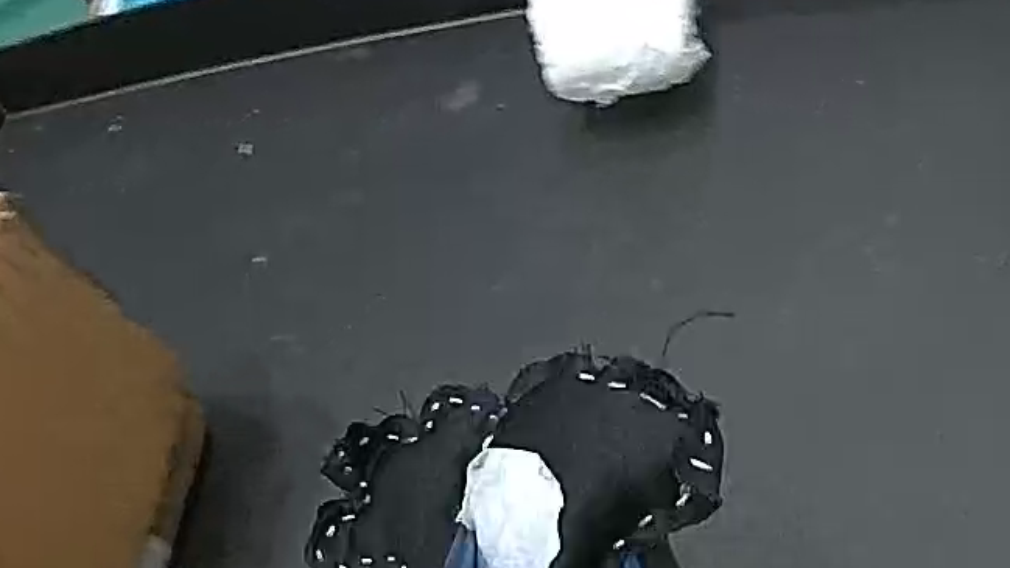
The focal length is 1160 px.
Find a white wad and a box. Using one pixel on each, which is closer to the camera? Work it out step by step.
White wad: pixel (618, 22), depth ≈ 29.7 cm
Box: pixel (22, 428), depth ≈ 22.8 cm
Comparison: 22.8 < 29.7
Answer: box
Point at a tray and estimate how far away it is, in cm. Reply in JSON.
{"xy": [834, 260], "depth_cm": 27.1}
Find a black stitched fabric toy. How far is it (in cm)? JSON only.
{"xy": [610, 462], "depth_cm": 13.5}
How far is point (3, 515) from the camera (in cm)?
22.0
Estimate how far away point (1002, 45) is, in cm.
28.5
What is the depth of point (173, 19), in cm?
37.9
